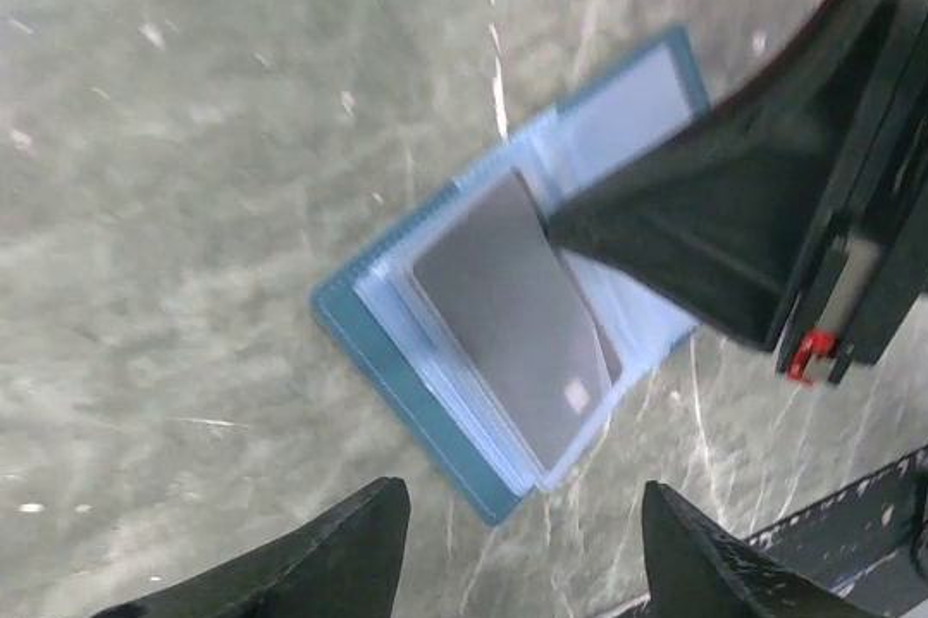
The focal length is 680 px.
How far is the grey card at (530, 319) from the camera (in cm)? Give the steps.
Real size ≈ 4.8 cm
Edge pixels: (470, 363), (578, 285)
Size in the image = √((578 - 470)² + (363 - 285)²) = 133 px
Depth = focal length · real size / size in the image = 680 · 4.8 / 133 = 24.5 cm
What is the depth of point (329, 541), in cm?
10.3
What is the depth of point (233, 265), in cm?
18.1
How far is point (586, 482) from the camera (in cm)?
27.2
